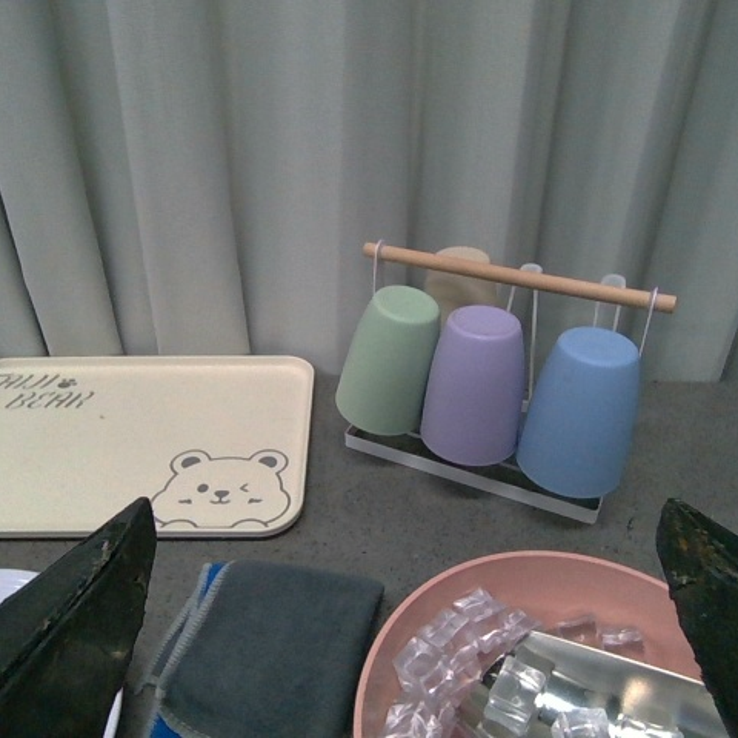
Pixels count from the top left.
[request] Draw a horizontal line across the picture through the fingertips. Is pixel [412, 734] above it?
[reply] No.
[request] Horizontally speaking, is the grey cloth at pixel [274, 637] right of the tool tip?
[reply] No
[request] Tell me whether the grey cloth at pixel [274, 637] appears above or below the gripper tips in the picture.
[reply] In the picture, the grey cloth at pixel [274, 637] is below the gripper tips.
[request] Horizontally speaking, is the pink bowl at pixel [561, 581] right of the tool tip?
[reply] Yes
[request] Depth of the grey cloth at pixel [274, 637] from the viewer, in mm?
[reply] Somewhere near 382 millimeters.
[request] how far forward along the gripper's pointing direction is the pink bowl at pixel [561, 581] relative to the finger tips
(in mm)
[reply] Roughly 157 millimeters.
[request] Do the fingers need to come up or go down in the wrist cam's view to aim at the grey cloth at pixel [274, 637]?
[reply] Down, in the image.
